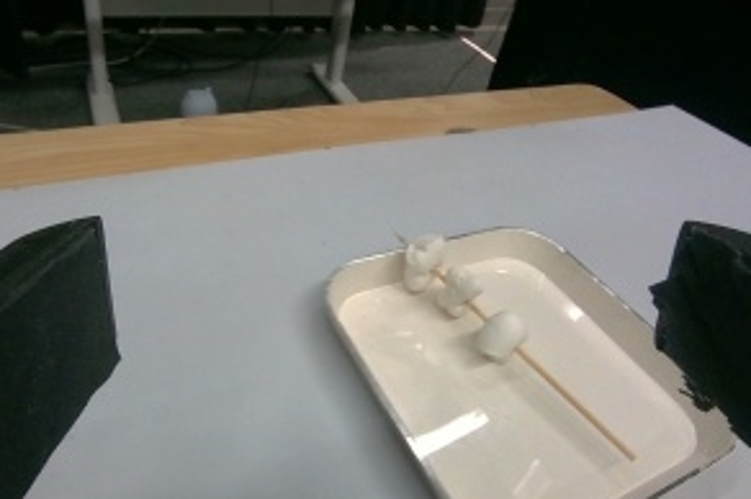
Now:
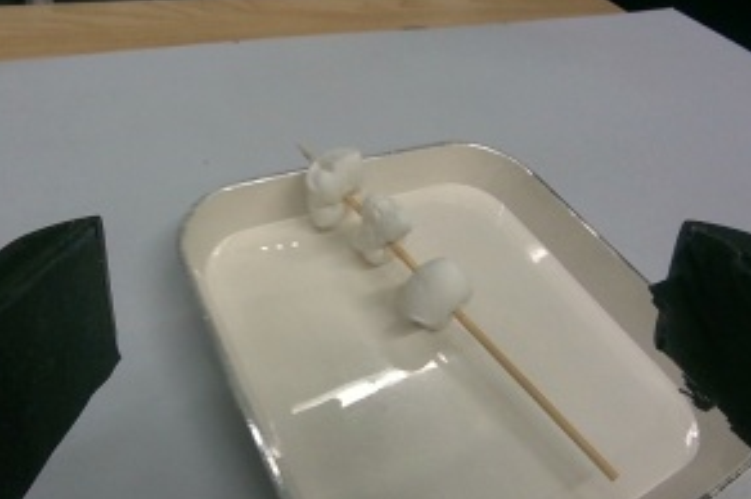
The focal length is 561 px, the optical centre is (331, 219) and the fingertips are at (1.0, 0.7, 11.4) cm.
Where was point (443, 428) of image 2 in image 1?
[512, 428]
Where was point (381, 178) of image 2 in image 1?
[456, 255]
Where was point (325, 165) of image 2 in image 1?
[419, 247]
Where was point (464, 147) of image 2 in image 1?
[512, 231]
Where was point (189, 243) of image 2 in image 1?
[331, 301]
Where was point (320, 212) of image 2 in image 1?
[414, 280]
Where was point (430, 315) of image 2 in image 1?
[500, 350]
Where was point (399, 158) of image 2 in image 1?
[468, 240]
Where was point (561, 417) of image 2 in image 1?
[595, 420]
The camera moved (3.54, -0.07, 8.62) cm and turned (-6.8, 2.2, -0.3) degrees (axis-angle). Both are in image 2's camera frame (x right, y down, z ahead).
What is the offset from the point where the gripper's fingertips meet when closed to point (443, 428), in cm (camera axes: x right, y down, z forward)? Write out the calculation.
Match in image 1: (512, 428)
Lens distortion: small
With the camera's turn undone = (512, 428) rotated by (6.8, -2.2, 0.3) degrees = (482, 354)
Shift in y = 354 − 428 = -74 px
Pixels from centre = 354 − 219 = 135 px
Depth = (focal length × move down − pixels from centre × move ahead) / shift = (561 × (-0.07) − 135 × 8.62) / (-74) = (-39.27 − 1163.7) / (-74) = -1202.97 / (-74) = 16.3 cm
Right of the camera = (x − centre x) × depth / focal length = (443 − 331) × 16.3 / 561 = 3.3 cm
Down from the camera = (y − centre y) × depth / focal length = (428 − 219) × 16.3 / 561 = 6.1 cm
Offset = (right, down, depth) − fingertips = (3.3, 6.1, 16.3) − (1.0, 0.7, 11.4) = (2.3, 5.4, 4.9) cm
Would closing now pinch that exact spot? no
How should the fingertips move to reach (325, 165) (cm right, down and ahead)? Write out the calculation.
Match in image 1: (419, 247)
Lens distortion: small
With the camera's turn undone = (419, 247) rotated by (6.8, -2.2, 0.3) degrees = (397, 181)
Shift in x = 397 − 325 = 72 px
Pixels from centre = 397 − 331 = 66 px
Depth = (focal length × move right − pixels from centre × move ahead) / shift = (561 × 3.54 − 66 × 8.62) / 72 = (1985.94 − 568.92) / 72 = 1417.02 / 72 = 19.7 cm
Right of the camera = (x − centre x) × depth / focal length = (325 − 331) × 19.7 / 561 = -0.2 cm
Down from the camera = (y − centre y) × depth / focal length = (165 − 219) × 19.7 / 561 = -1.9 cm
Offset = (right, down, depth) − fingertips = (-0.2, -1.9, 19.7) − (1.0, 0.7, 11.4) = (-1.2, -2.6, 8.3) cm
Would closing now pinch that exact spot? no
